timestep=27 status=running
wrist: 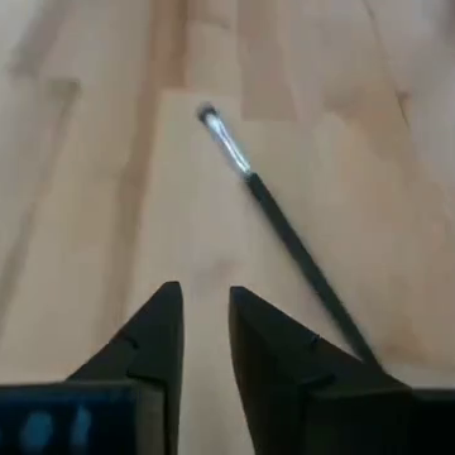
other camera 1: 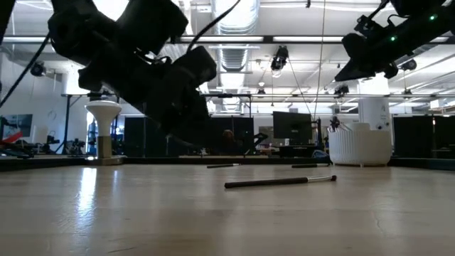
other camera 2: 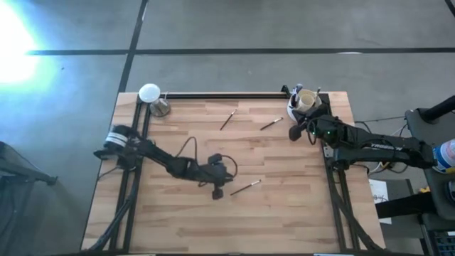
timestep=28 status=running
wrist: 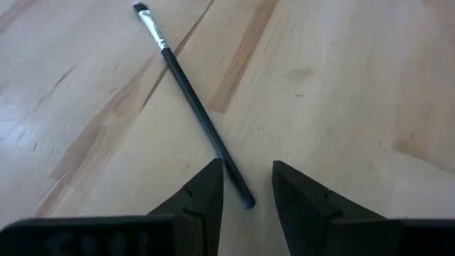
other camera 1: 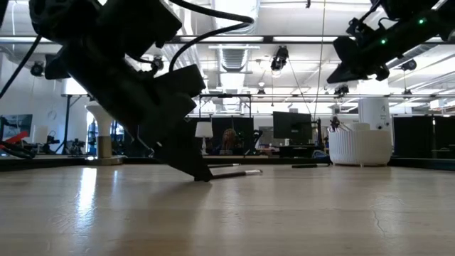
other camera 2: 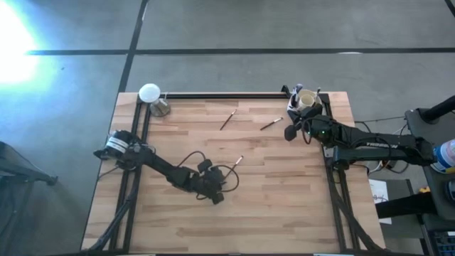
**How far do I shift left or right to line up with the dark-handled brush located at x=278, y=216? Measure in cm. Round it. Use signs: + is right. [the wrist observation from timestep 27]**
3

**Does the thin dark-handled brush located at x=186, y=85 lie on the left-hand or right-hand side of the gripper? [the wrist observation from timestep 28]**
left

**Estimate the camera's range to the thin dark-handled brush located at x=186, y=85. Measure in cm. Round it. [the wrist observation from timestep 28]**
13

